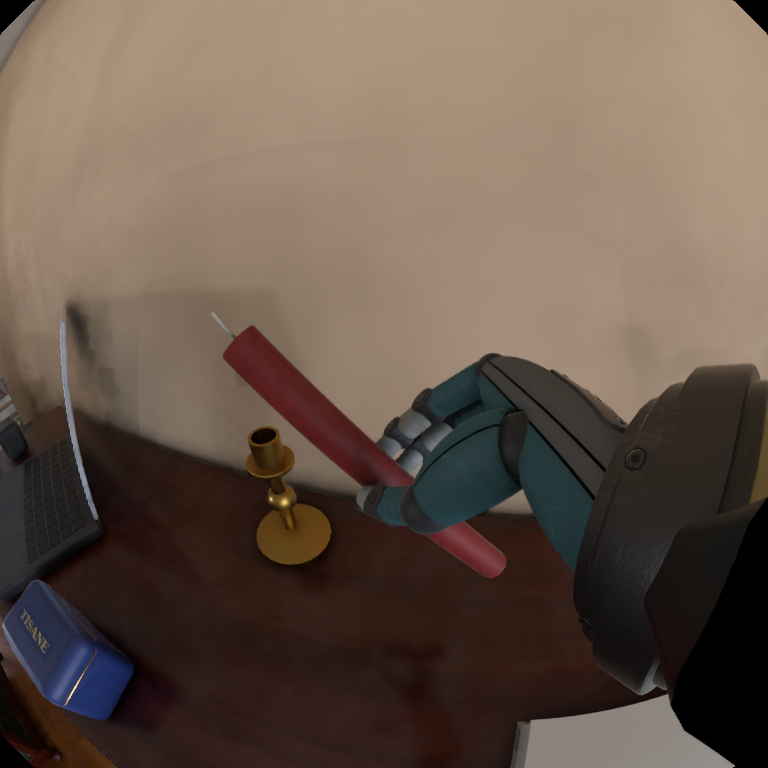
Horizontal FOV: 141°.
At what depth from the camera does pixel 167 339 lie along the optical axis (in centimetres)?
34.7

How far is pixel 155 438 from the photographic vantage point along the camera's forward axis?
464 mm

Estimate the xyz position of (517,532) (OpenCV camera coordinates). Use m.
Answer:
(0.163, 0.181, 0.328)

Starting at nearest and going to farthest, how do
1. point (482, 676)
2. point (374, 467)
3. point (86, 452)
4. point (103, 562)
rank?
point (374, 467)
point (482, 676)
point (103, 562)
point (86, 452)

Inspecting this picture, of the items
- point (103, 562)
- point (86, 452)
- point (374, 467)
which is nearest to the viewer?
point (374, 467)

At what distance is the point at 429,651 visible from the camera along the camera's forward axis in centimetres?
21.0

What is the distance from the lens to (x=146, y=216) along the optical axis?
0.883ft

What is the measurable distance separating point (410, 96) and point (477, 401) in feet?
0.815

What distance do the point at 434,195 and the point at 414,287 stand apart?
0.268 feet

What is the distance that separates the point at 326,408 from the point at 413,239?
177 millimetres

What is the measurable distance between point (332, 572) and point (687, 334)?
17.78 inches

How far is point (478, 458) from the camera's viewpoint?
7.5cm

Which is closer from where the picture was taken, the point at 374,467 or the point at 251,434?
the point at 374,467

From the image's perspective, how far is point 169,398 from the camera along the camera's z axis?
40.0 cm

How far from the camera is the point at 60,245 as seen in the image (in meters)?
0.315

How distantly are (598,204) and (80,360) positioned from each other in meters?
0.858

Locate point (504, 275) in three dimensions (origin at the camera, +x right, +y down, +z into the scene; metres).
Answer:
(0.101, -0.091, 0.238)

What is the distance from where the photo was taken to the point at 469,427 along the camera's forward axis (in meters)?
0.081

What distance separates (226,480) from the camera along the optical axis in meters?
0.402

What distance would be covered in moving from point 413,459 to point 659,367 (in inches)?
11.25

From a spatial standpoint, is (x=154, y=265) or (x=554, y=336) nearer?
(x=554, y=336)

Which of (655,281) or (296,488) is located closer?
(655,281)

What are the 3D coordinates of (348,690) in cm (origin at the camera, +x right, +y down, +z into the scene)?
(-3.0, 26.3, 17.5)
